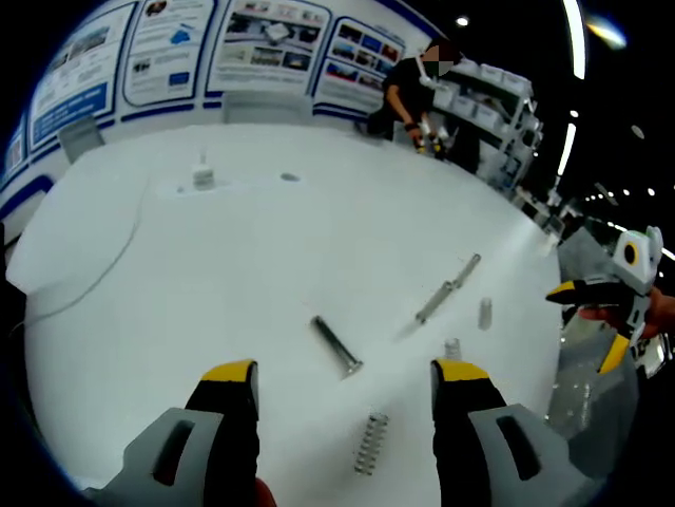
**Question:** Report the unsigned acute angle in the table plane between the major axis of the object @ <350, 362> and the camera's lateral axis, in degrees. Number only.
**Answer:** 47

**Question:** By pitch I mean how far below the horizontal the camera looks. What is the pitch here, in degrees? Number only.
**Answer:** 39

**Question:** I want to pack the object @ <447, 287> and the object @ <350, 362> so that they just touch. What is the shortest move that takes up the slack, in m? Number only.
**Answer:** 0.091

